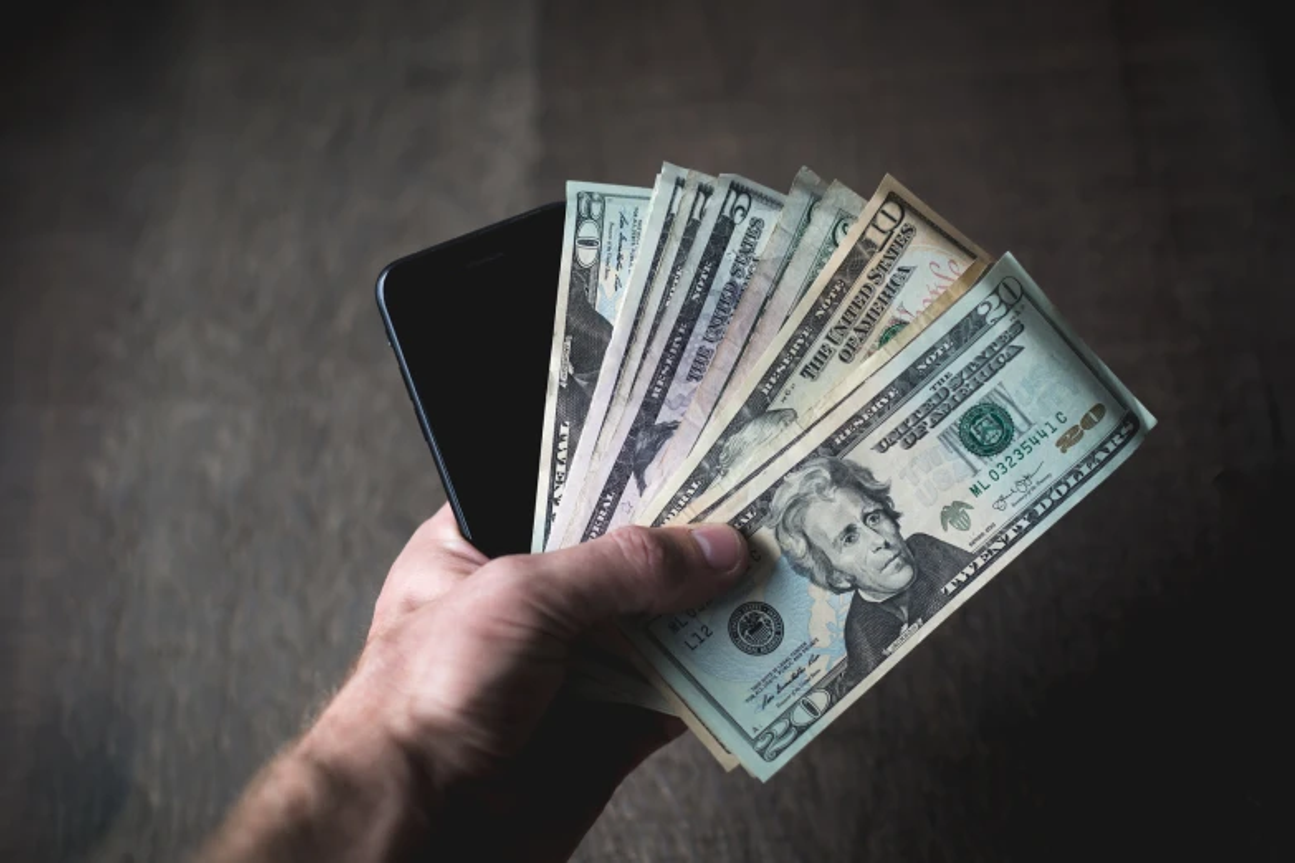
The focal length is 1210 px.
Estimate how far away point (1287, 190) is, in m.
0.494
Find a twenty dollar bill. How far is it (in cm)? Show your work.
Position in the image: (893, 518)
Edges: (700, 716), (1072, 334)
Span in the image = sqrt((1072 - 700)**2 + (716 - 334)**2) = 533 px
Physical span ~ 15.4 cm
Depth = focal length * physical span / span in the image = 1210 * 15.4 / 533 = 35.0 cm
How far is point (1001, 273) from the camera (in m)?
0.342
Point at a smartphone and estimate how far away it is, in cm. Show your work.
Position in the image: (480, 364)
Edges: (477, 232), (490, 556)
Span in the image = sqrt((490 - 477)**2 + (556 - 232)**2) = 324 px
Physical span ~ 10.2 cm
Depth = focal length * physical span / span in the image = 1210 * 10.2 / 324 = 38.1 cm
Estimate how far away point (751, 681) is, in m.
0.352
